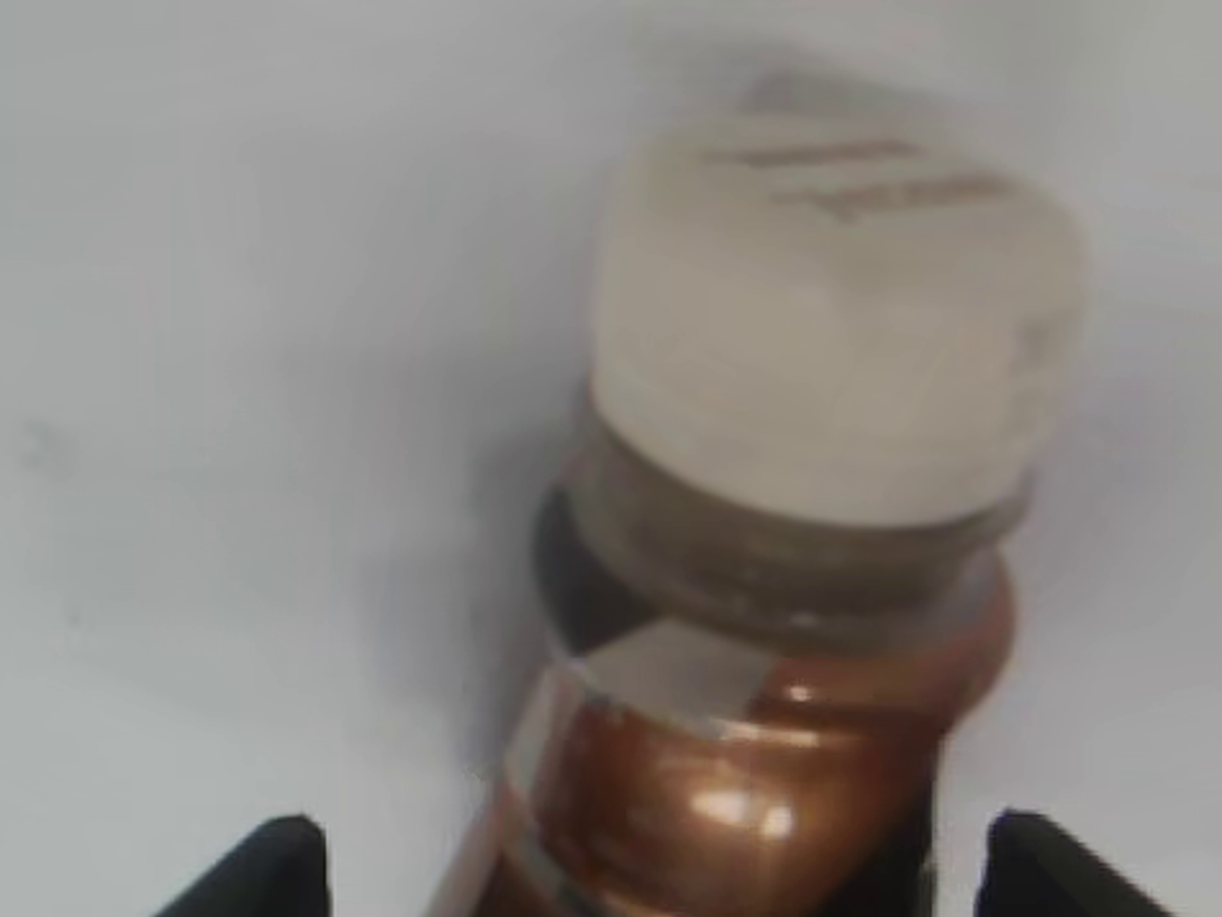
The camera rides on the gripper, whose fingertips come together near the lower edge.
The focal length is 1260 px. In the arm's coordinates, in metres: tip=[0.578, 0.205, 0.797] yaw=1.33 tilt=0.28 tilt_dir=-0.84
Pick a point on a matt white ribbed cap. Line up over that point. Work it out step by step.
Matt white ribbed cap: at (830, 319)
Spot straight below the gripper: (652, 907)
Gap right in the image ≈ 0.011 m
Gap up in the image ≈ 0.065 m
Image right, in the arm's axes = (cos(yaw), sin(yaw)) = (cos(1.33), sin(1.33)) = (0.238, 0.971)
Image up, in the arm's axes = (-sin(yaw), cos(yaw)) = (-0.971, 0.238)
Move = gap right * image right + gap up * image up = 0.011 * (0.238, 0.971) + 0.065 * (-0.971, 0.238) = (-0.060, 0.026) m
Goal = tip + move = (0.578, 0.205) + (-0.060, 0.026) = (0.518, 0.231) m
Length of the move = sqrt((-0.060)^2 + 0.026^2) = 0.065 m
Already lined up (within 0.02 m)? 0.065 >= 0.02, so no
